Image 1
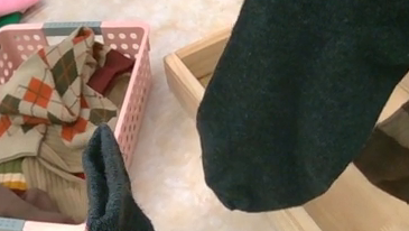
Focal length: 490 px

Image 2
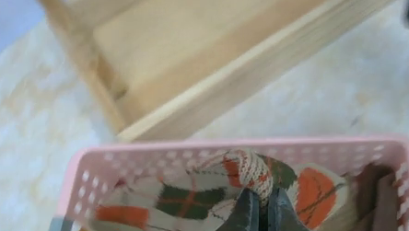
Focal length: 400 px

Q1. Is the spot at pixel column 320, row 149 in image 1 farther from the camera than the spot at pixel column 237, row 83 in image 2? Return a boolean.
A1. false

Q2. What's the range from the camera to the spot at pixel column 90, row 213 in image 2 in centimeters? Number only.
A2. 36.5

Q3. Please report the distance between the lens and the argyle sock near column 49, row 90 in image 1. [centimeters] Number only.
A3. 54.0

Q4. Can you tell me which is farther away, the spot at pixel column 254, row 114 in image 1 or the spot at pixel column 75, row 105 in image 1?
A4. spot at pixel column 75, row 105 in image 1

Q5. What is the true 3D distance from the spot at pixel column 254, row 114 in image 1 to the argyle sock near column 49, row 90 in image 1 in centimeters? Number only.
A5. 38.0

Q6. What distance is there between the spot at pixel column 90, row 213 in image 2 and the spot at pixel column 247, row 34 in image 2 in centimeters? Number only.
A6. 27.4

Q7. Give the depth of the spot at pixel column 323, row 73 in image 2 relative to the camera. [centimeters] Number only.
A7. 44.3

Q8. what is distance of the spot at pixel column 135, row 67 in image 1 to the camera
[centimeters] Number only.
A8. 54.6

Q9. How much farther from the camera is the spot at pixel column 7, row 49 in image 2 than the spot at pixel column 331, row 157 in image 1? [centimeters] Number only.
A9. 37.8

